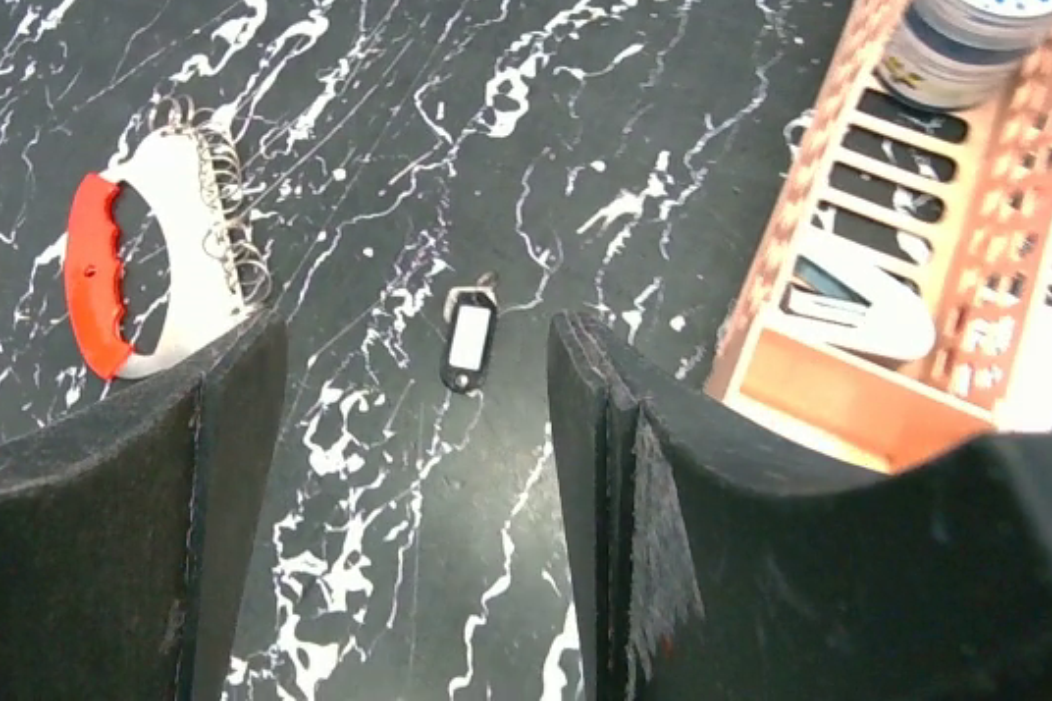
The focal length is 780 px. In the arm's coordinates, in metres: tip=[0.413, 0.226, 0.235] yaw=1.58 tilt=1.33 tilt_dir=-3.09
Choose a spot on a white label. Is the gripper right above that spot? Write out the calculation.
White label: pixel (472, 326)
Going straight down, the gripper lands at: (497, 481)
Gap right in the image: about -0.010 m
Gap up in the image: about 0.070 m
Image right, in the arm's axes = (cos(yaw), sin(yaw)) = (cos(1.58), sin(1.58)) = (-0.009, 1.000)
Image up, in the arm's axes = (-sin(yaw), cos(yaw)) = (-1.000, -0.009)
Move = gap right * image right + gap up * image up = -0.010 * (-0.009, 1.000) + 0.070 * (-1.000, -0.009) = (-0.070, -0.011) m
New position = tip + move = (0.413, 0.226) + (-0.070, -0.011) = (0.343, 0.215) m
Length of the move = sqrt((-0.070)^2 + (-0.011)^2) = 0.071 m
Lined up (within 0.02 m)? 0.071 >= 0.02, so no
